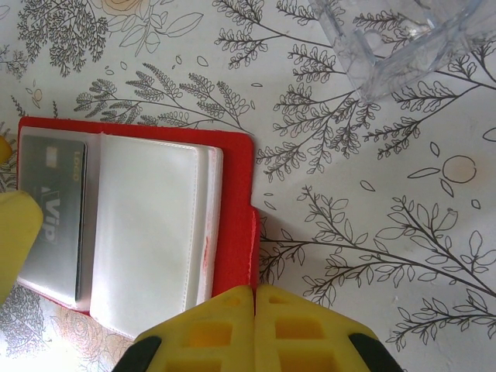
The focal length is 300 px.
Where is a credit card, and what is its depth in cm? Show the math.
Position in the image: (52, 170)
Endpoints: (52, 138), (52, 296)
Apparent size = 296 - 138 = 158 px
True size ≈ 8.7 cm
Depth = focal length * true size / apparent size = 300 * 8.7 / 158 = 16.5 cm
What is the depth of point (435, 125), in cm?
9.7
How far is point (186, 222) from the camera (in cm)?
12.8
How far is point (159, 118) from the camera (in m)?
0.14
